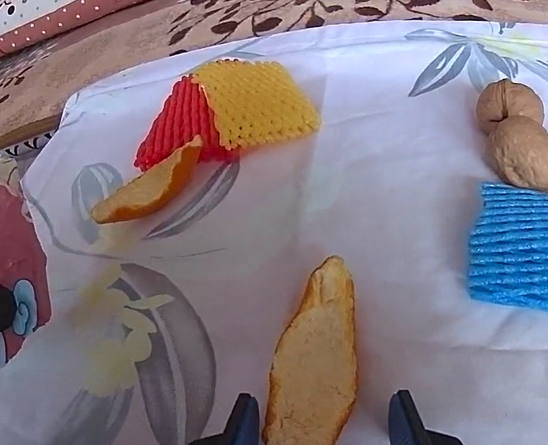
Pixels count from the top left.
the spot at [51, 376] camera distance (centimeters)	16
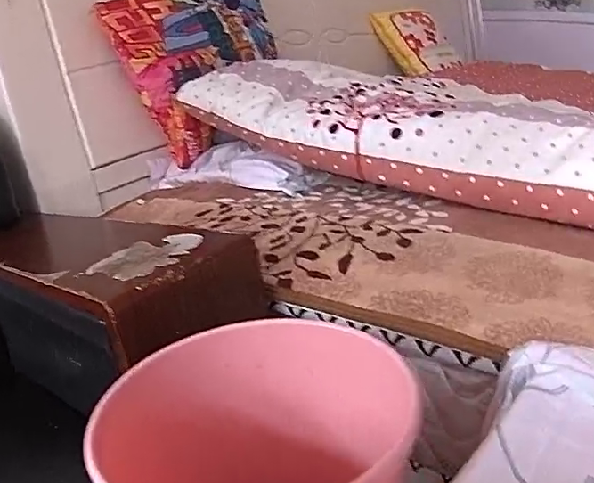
the spot at [545, 299] camera distance (centimeters)	47
